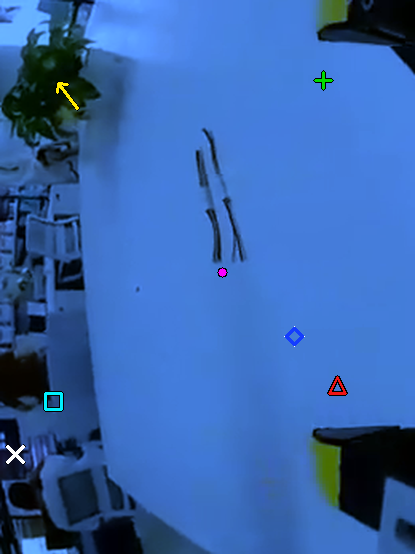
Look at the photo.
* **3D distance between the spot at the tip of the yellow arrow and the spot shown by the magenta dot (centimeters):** 67
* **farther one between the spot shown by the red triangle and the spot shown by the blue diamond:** spot shown by the blue diamond
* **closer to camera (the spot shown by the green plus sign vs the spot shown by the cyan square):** spot shown by the green plus sign
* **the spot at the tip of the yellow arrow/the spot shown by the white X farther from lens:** spot shown by the white X
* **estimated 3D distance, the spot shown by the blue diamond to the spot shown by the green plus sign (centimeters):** 23
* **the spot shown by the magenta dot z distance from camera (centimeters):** 40
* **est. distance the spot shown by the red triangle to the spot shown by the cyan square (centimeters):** 119
